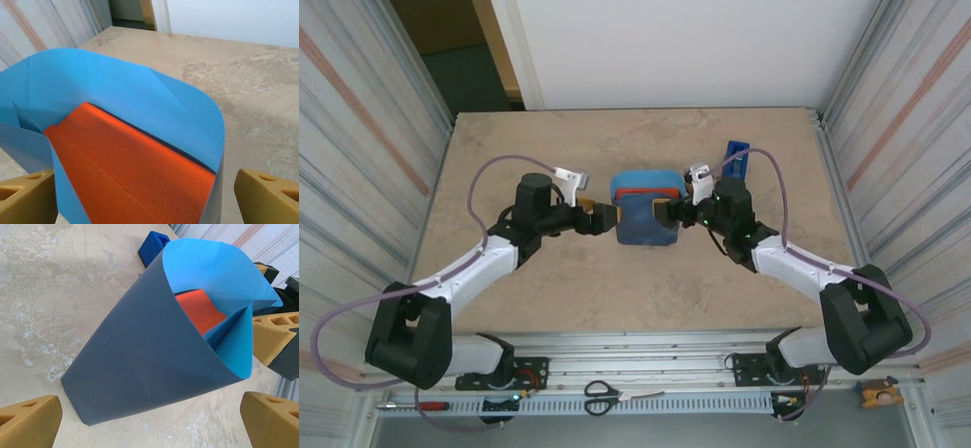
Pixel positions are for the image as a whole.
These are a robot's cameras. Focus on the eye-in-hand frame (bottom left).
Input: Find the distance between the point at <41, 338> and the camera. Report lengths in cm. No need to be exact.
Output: 24 cm
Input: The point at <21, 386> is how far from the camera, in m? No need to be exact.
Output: 0.21 m
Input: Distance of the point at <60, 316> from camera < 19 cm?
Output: No
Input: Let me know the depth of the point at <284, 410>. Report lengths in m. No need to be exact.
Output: 0.07 m
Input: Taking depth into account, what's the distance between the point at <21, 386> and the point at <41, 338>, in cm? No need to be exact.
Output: 7 cm
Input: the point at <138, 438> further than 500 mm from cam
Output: No
